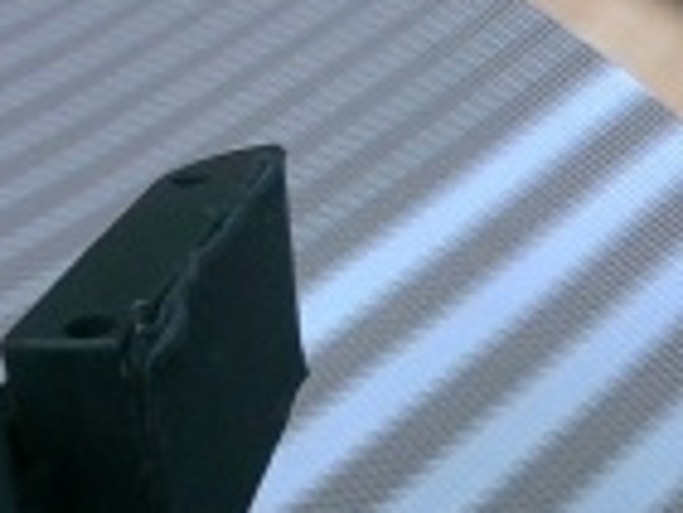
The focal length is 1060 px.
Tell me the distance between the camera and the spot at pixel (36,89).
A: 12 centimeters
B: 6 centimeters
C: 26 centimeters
C: 26 centimeters
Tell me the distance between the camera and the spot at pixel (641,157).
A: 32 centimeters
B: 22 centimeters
B: 22 centimeters
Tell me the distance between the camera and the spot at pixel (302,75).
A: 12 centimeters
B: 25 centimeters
B: 25 centimeters
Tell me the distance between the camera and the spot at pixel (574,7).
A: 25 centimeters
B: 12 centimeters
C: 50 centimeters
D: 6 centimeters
A: 25 centimeters
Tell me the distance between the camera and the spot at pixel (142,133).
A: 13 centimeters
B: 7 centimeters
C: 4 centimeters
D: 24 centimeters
D: 24 centimeters
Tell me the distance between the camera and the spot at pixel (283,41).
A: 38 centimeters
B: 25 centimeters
B: 25 centimeters
